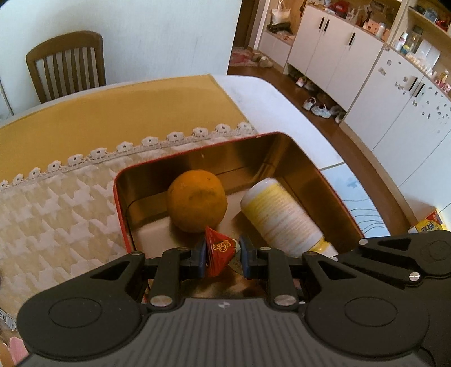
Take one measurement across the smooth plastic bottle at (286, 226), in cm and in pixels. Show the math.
Actual span: about 4.5 cm
Edge pixels: (266, 243), (306, 211)
Span in pixels = sqrt((306 - 266)^2 + (243 - 211)^2) = 51 px
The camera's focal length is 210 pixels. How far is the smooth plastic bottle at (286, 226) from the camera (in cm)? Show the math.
Distance from the camera = focal length * actual span / span in pixels = 210 * 4.5 / 51 = 18.5 cm
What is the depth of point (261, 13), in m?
1.98
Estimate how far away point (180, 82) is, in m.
0.35
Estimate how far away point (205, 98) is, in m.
0.33
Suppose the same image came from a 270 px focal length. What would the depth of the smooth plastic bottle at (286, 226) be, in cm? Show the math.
Distance from the camera = focal length * actual span / span in pixels = 270 * 4.5 / 51 = 23.8 cm
